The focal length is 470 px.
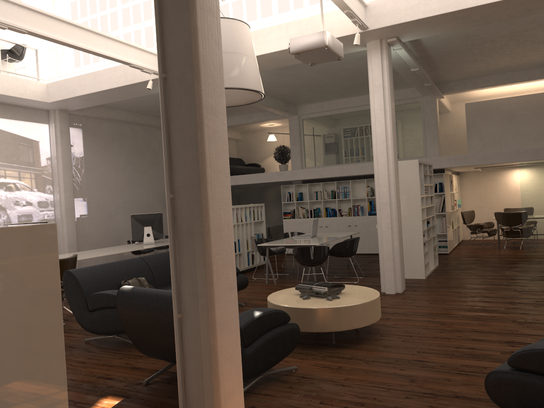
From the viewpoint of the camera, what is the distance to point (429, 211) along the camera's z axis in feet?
40.9

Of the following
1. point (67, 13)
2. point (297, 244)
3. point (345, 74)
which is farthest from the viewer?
point (67, 13)

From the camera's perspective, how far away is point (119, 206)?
631 inches

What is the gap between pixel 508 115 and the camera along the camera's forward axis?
47.3 ft

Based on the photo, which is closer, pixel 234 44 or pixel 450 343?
pixel 450 343

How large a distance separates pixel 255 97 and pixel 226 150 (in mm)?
3876

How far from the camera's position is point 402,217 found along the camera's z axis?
10823 mm

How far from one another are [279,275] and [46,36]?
24.8 ft

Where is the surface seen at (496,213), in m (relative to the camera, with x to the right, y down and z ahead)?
(7.06, 0.31, 14.82)

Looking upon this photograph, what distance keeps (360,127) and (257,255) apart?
5882 mm

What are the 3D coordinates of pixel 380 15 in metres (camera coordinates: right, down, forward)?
(1.96, -3.41, 8.51)

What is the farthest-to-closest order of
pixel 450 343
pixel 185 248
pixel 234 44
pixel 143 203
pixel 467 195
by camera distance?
pixel 467 195 > pixel 143 203 > pixel 234 44 > pixel 450 343 > pixel 185 248

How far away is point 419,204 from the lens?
10639mm

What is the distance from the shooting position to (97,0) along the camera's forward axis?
13318 mm

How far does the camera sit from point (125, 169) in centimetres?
1632

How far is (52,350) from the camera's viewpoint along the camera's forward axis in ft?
10.9

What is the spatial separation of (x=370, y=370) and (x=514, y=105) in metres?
12.0

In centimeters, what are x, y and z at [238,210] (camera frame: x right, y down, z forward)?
(-92, 18, 1299)

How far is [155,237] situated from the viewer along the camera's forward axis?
1369 cm

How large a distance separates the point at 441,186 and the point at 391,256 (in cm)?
610

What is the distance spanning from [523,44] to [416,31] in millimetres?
4075

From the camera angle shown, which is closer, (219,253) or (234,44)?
(219,253)

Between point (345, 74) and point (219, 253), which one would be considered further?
point (345, 74)
